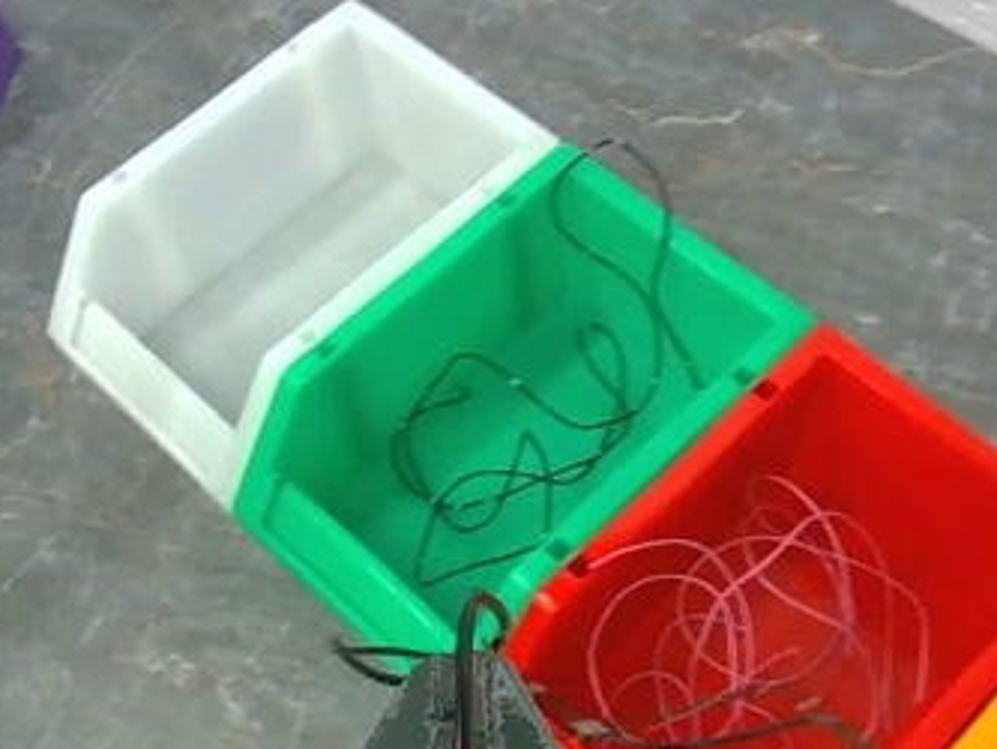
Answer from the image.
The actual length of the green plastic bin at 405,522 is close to one hundred eighty-four millimetres.
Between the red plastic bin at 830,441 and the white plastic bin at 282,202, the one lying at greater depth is the white plastic bin.
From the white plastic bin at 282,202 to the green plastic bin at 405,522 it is one hundred sixty-one millimetres.
